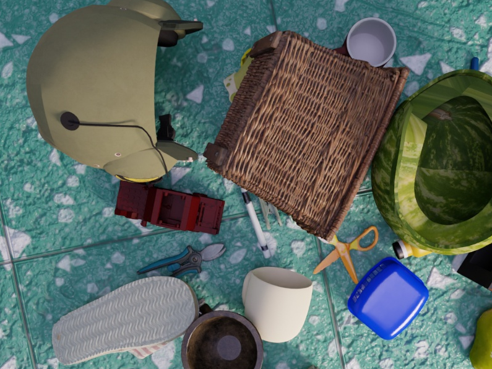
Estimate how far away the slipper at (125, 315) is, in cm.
89.6
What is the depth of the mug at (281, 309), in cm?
88.6
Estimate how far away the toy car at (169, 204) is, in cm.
89.2
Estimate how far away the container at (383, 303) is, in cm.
89.4
